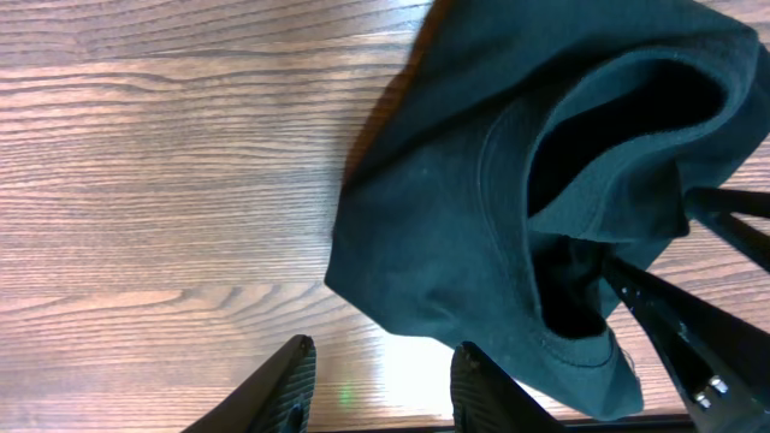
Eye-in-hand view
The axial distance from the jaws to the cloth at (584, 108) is 120 mm.
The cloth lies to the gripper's right.
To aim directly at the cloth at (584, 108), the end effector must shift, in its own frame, up.
